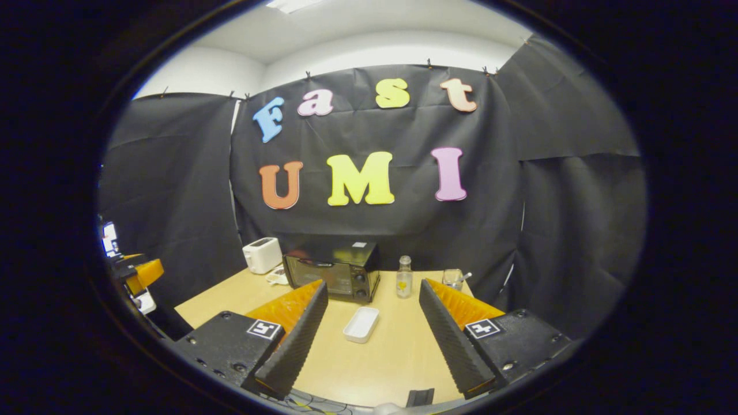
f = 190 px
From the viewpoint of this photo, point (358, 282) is 0.596 meters away.
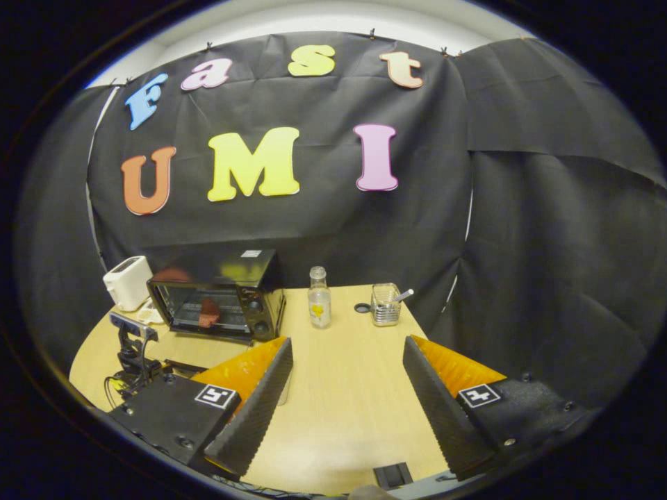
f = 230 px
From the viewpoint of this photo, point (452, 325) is 0.961 meters away.
